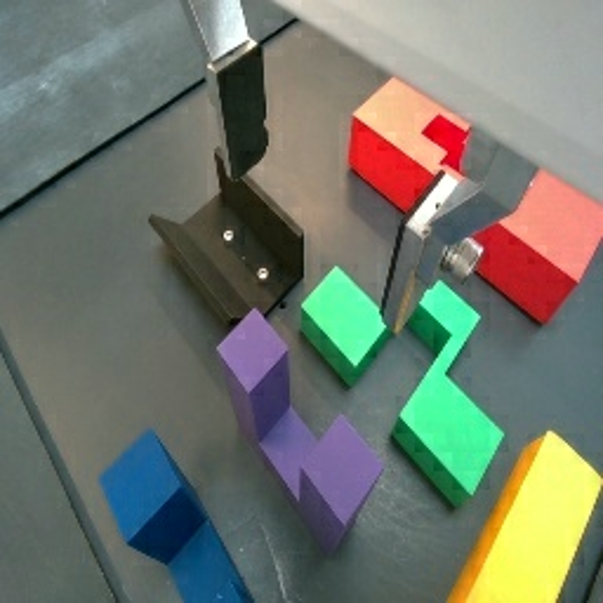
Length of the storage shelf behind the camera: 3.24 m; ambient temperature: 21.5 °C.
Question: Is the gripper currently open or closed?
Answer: The gripper is open.

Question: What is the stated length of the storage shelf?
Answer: The stated length of the storage shelf is 3.24 m.

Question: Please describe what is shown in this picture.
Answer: The picture shows two gripper fingers above a dark grey surface that holds red, green, purple, blue and yellow blocks, along with a black angled holder fastened with two screws.

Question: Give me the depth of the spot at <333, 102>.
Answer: 18.7 inches

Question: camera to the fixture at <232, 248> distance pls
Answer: 14.3 inches

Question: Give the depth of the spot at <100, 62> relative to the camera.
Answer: 17.0 inches

